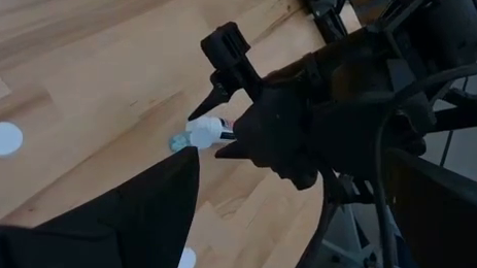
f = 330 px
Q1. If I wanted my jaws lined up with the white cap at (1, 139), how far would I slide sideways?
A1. Left: 21.5 centimetres.

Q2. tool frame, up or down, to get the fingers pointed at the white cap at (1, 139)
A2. Down.

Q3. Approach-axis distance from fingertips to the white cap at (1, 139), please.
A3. Approx. 13.6 centimetres.

